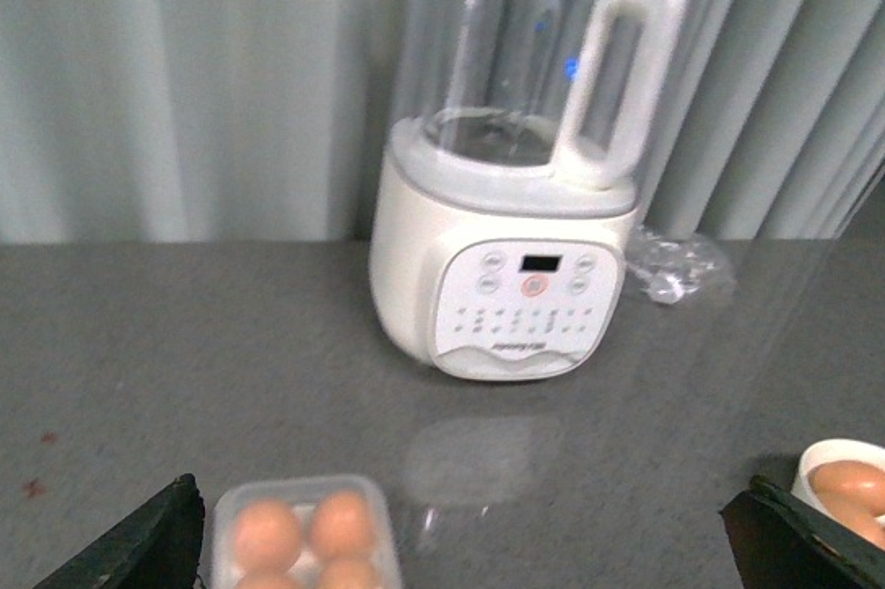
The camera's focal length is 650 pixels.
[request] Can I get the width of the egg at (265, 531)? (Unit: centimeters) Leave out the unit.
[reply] 3.7
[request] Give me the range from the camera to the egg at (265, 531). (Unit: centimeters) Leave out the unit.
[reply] 35.8
